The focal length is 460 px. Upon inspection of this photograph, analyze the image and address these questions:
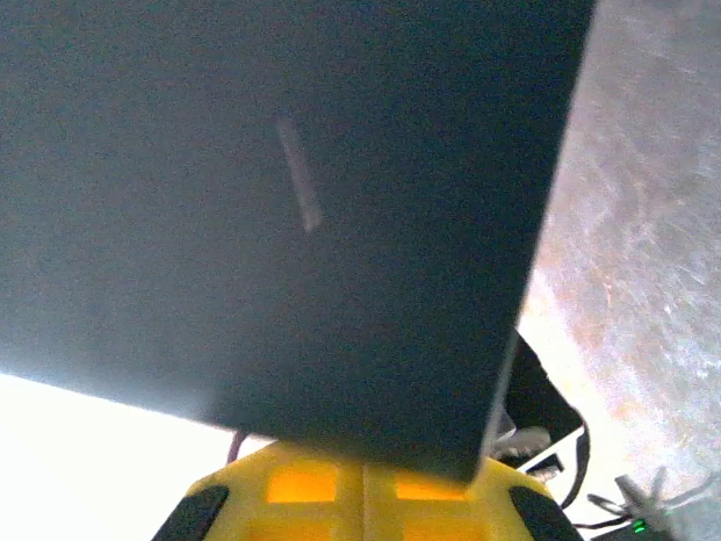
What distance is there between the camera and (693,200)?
14.1 centimetres

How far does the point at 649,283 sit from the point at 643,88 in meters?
0.098

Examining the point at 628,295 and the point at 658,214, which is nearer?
the point at 658,214

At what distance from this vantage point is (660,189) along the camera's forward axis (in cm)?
15.6

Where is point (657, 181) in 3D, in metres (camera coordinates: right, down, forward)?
(0.104, -0.031, 0.155)

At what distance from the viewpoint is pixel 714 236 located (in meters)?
0.139

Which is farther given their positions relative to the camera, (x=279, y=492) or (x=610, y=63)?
(x=610, y=63)

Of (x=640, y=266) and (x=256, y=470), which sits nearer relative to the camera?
(x=256, y=470)

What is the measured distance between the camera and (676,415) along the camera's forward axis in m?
0.248

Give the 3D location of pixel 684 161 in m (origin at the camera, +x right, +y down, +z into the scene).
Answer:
(0.099, -0.033, 0.136)

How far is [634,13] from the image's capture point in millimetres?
125

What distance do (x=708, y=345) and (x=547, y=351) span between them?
0.469 metres

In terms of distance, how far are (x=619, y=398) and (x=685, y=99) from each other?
0.303 metres

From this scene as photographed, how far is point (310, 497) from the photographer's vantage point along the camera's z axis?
0.074 metres

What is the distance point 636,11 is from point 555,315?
0.365 meters

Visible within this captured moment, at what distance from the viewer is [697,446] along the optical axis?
23.9 cm

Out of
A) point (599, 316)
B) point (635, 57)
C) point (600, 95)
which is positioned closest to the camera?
point (635, 57)

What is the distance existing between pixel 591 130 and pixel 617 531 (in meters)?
0.476

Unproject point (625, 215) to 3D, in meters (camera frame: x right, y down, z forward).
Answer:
(0.114, -0.024, 0.193)

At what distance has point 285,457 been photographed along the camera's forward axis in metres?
0.072

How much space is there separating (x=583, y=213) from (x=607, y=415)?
279mm

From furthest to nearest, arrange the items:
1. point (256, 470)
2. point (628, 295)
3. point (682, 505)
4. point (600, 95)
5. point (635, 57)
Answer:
point (682, 505) → point (628, 295) → point (600, 95) → point (635, 57) → point (256, 470)

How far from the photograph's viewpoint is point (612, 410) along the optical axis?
400mm
